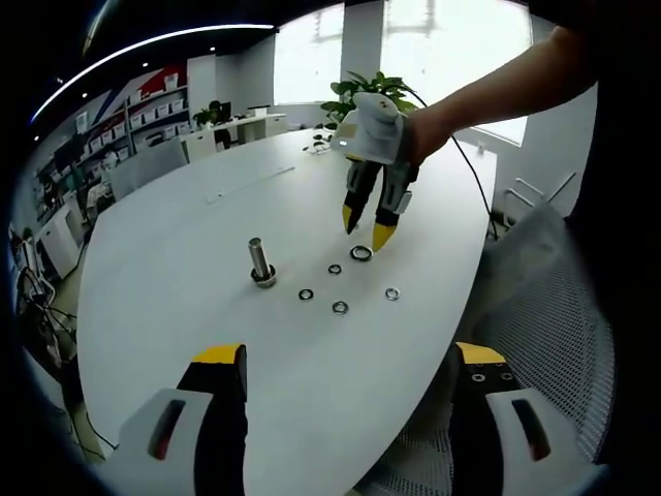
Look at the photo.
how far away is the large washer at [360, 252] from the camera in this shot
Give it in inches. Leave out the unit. 13.6
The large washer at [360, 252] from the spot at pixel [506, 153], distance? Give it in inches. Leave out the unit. 94.6
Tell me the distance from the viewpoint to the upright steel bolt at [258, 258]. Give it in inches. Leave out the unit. 10.1
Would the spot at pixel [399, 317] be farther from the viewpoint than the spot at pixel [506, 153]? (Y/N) N
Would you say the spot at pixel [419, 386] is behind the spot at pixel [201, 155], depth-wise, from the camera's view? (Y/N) N
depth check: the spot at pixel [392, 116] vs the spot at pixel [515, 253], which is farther spot at pixel [515, 253]
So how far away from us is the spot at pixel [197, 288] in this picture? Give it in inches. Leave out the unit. 10.6
